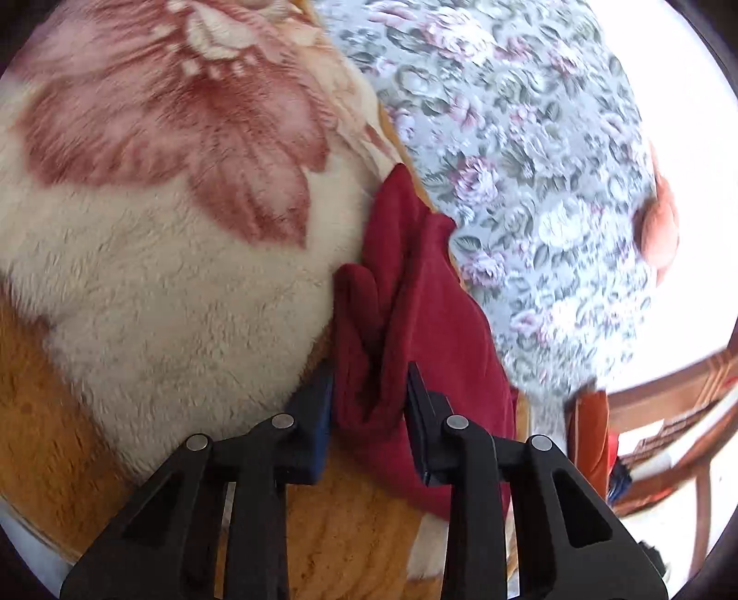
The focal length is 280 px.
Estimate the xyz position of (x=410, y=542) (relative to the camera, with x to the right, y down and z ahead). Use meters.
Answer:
(0.029, 0.156, 0.134)

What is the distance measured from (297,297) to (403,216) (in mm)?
115

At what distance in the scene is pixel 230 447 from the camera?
65mm

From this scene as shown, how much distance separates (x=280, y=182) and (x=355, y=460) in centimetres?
13.2

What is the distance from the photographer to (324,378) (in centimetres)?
10.3

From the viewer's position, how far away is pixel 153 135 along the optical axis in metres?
0.06

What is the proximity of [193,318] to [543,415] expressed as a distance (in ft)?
2.46

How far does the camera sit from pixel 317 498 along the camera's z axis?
0.10m

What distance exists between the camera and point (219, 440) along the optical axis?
0.232ft

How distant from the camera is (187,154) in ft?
0.25

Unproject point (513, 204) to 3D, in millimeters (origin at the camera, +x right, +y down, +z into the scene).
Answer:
(241, -159, 399)

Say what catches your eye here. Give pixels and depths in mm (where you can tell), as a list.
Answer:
- plush blanket (162, 299): 64 mm
- wooden chair (683, 429)
- dark red garment (406, 322): 125 mm
- orange cushion (657, 230)

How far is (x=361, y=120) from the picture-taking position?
0.800 ft

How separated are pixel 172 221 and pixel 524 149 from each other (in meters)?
0.49

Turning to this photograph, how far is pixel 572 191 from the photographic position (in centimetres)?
39.5

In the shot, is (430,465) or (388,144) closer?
(430,465)

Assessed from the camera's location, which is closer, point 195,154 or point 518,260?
point 195,154

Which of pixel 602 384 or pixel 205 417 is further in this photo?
pixel 602 384
